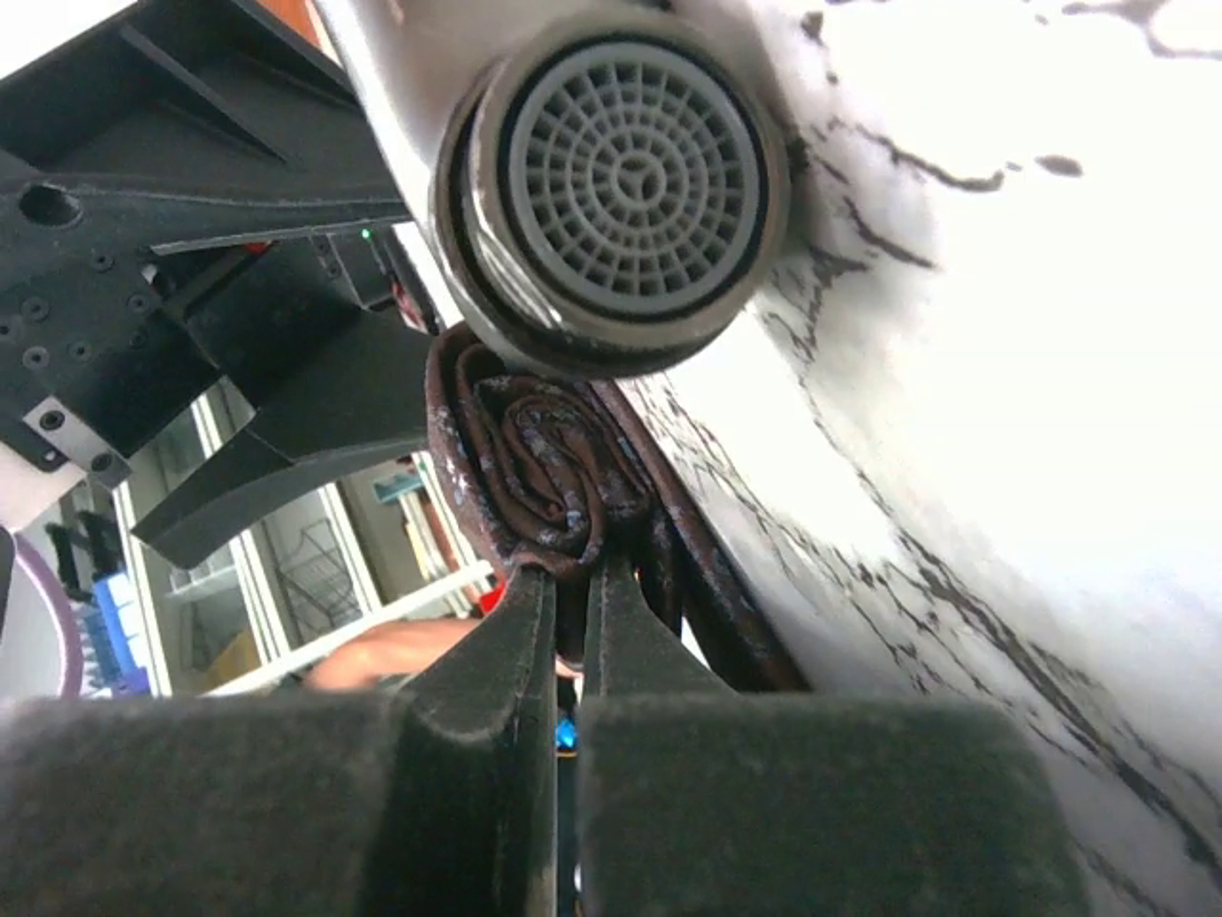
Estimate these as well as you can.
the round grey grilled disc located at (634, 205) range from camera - 0.05 metres
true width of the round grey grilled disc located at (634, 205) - 0.02 metres
